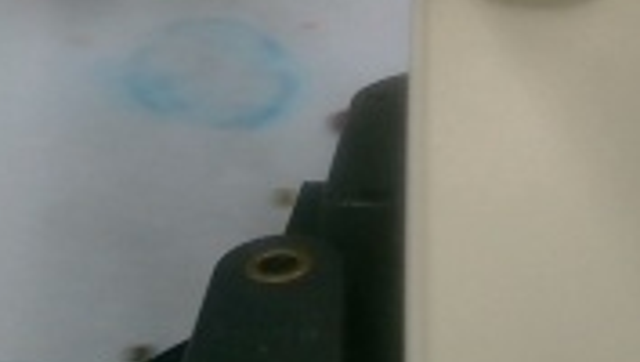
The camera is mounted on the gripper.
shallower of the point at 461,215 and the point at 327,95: point at 461,215
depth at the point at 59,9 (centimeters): 25.8
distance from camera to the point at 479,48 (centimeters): 9.0
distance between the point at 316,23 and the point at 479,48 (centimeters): 17.7
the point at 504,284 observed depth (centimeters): 7.4
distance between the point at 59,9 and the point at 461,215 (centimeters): 21.0
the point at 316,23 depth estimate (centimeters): 26.2
